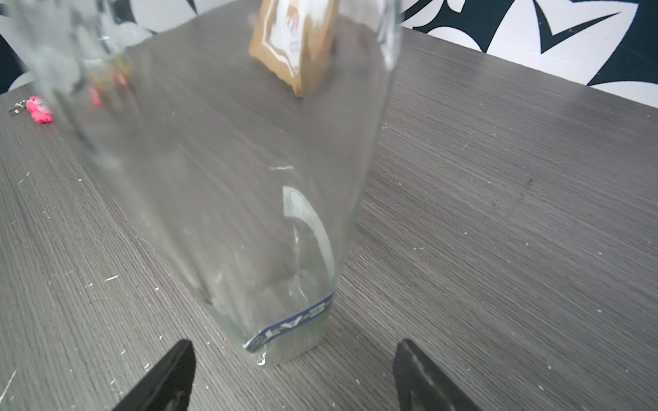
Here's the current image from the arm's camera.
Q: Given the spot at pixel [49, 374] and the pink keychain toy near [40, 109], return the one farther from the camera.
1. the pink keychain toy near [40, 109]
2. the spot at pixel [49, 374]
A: 1
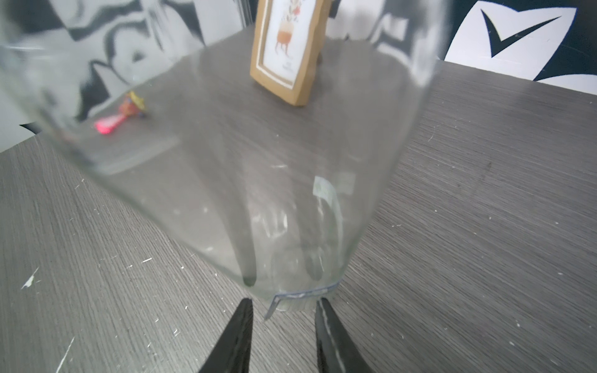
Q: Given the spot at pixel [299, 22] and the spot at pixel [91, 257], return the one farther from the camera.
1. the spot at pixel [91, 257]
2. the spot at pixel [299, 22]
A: 2
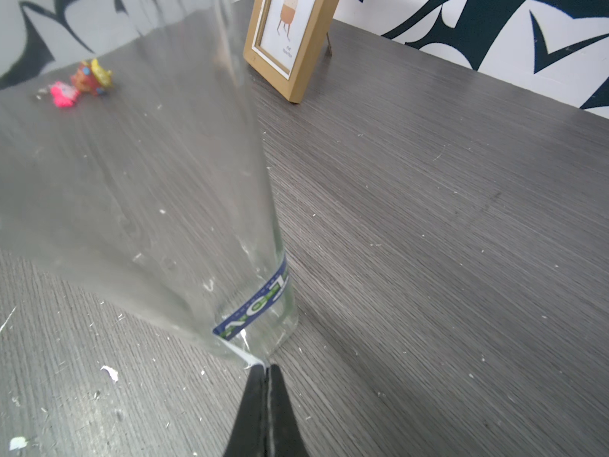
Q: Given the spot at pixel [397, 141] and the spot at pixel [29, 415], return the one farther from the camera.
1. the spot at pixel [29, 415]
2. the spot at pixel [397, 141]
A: 2
